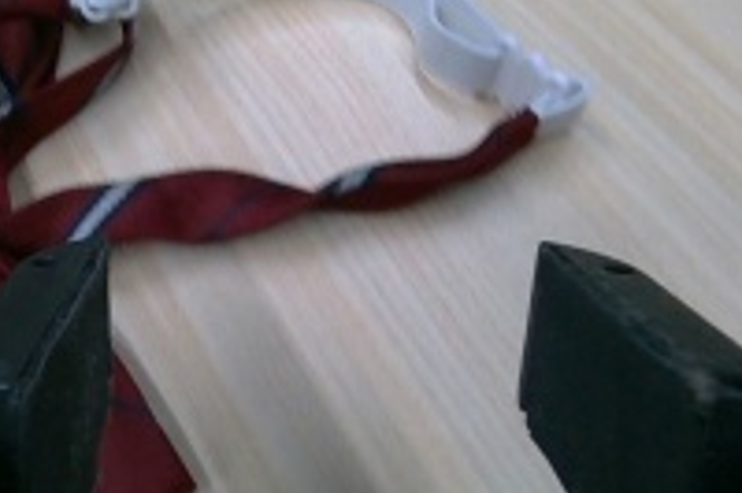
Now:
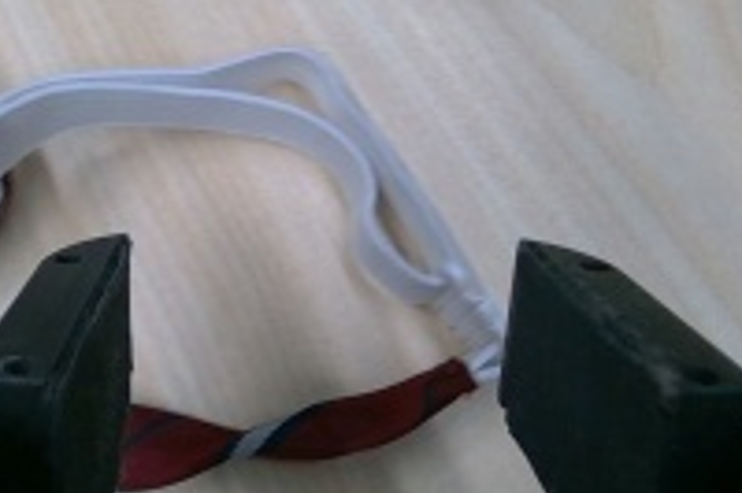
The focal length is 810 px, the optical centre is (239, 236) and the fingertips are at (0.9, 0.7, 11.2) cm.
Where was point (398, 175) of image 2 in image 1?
out of view
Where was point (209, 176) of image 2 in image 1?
[295, 22]
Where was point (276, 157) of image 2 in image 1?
[348, 5]
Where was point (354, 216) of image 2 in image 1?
[418, 32]
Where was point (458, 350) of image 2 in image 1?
[520, 104]
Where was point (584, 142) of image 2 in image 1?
out of view
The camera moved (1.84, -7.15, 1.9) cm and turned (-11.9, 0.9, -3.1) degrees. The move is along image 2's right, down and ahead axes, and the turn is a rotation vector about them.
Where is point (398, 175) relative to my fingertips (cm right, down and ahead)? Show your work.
Match in image 1: out of view, so can't triangulate
Depth ≈ 13.9 cm
Right of the camera = (x - centre x) × depth / focal length = (398 - 239) × 13.9 / 810 = 2.7 cm
Down from the camera = (y - centre y) × depth / focal length = (175 - 236) × 13.9 / 810 = -1.0 cm
Offset = (right, down, depth) - fingertips = (2.7, -1.0, 13.9) - (0.9, 0.7, 11.2) = (1.8, -1.7, 2.7) cm
Between the fingers? no
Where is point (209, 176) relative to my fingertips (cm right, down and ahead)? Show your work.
Match in image 1: (295, 22)
Lens distortion: small
Corrected for the turn = (295, 22) rotated by (11.9, -0.9, 3.1) degrees = (303, -168)
Parallax in y = -168 - 176 = -344 px
Pixels from centre = -168 - 236 = -404 px
Depth = (focal length × move down - pixels from centre × move ahead) / parallax = (810 × (-7.15) - (-404) × 1.9) / (-344) = (-5791.5 - (-767.6)) / (-344) = -5023.9 / (-344) = 14.6 cm
Right of the camera = (x - centre x) × depth / focal length = (209 - 239) × 14.6 / 810 = -0.5 cm
Down from the camera = (y - centre y) × depth / focal length = (176 - 236) × 14.6 / 810 = -1.1 cm
Offset = (right, down, depth) - fingertips = (-0.5, -1.1, 14.6) - (0.9, 0.7, 11.2) = (-1.4, -1.8, 3.4) cm
Between the fingers? no
